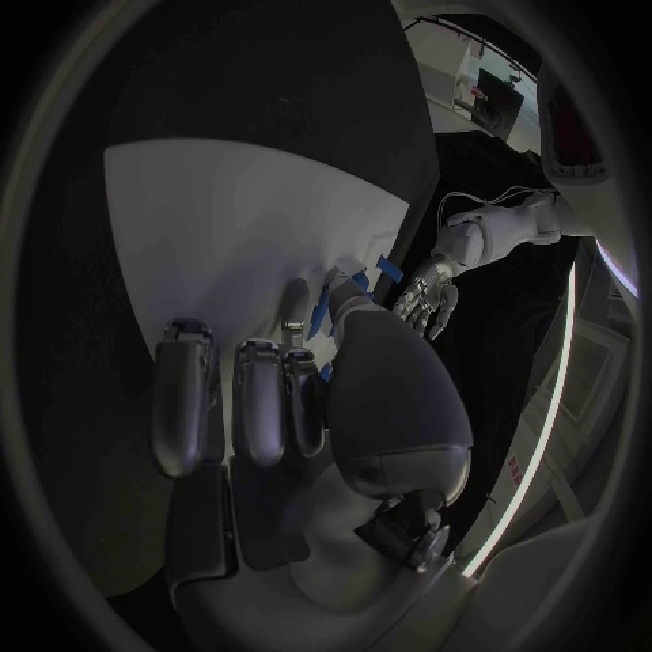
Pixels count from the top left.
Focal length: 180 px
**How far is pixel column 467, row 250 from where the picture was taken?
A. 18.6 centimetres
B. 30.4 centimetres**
B

